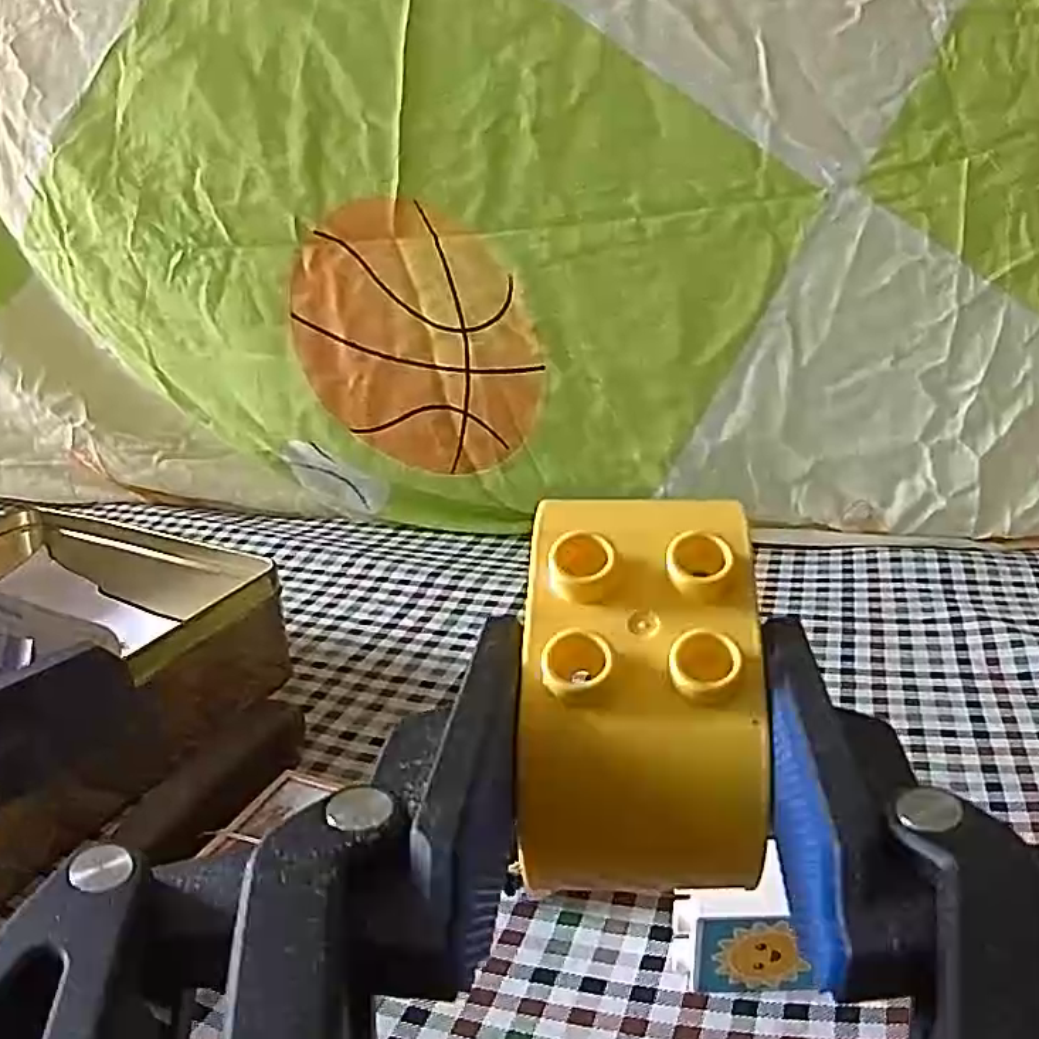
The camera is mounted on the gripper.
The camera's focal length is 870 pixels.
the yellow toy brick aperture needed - 1.2 inches.
